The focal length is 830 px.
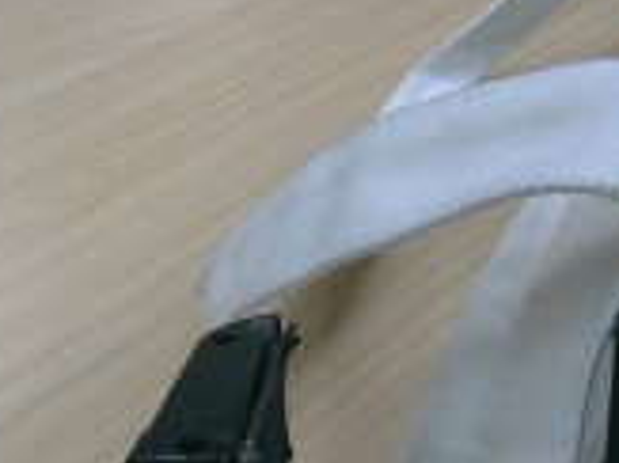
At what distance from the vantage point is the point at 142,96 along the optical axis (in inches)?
12.96

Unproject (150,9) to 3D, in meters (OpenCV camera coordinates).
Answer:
(-0.067, -0.094, 0.373)

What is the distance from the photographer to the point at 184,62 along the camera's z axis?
1.129ft

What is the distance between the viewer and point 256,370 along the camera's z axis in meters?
0.09

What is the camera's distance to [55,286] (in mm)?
262

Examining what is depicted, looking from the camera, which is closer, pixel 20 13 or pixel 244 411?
pixel 244 411

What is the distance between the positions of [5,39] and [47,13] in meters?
0.02

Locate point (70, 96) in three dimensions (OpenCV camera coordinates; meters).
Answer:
(-0.090, -0.050, 0.331)

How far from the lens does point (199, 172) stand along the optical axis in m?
0.30

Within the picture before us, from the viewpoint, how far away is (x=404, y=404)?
0.22 metres

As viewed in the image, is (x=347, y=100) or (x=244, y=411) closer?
(x=244, y=411)

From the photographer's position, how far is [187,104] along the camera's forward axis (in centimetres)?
32.4

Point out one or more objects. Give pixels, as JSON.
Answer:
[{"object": "white strap", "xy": [529, 165]}]

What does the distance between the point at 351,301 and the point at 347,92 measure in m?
0.11

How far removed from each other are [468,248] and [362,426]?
74 mm

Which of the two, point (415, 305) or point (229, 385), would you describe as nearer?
point (229, 385)

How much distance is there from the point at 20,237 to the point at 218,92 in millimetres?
95

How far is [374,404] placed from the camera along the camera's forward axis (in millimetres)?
224
